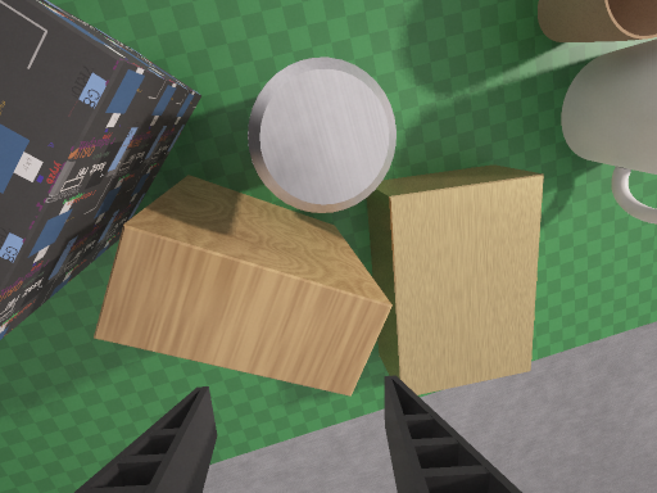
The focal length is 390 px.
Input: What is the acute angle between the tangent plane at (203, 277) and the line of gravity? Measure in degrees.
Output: 90 deg
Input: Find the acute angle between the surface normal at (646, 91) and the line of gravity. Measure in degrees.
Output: 87 deg
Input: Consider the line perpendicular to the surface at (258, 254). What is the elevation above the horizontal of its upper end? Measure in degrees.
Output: 0 deg
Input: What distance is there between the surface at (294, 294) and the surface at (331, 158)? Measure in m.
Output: 0.053 metres
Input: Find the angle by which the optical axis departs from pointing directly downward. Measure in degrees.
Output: 20 deg
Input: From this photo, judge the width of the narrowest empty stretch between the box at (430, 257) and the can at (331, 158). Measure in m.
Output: 0.034 metres
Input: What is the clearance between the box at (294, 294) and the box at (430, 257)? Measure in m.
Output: 0.025 metres
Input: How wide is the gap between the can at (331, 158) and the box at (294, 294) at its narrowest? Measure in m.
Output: 0.024 metres
